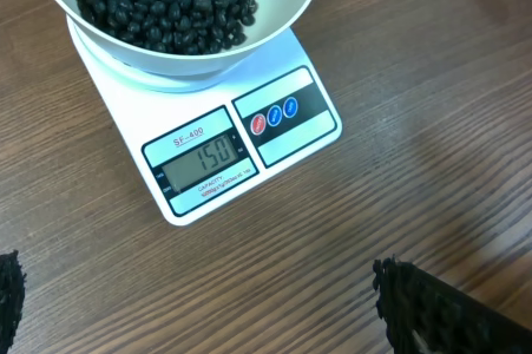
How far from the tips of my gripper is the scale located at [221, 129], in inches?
Approximately 7.2 inches
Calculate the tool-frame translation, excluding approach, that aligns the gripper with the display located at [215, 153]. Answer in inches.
0.2 inches right / 2.1 inches down
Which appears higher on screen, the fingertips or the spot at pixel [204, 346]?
The fingertips
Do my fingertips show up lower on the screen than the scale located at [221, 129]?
Yes
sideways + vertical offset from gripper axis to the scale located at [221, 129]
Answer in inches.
0.3 inches right / 1.6 inches down
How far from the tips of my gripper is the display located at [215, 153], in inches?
Approximately 7.0 inches
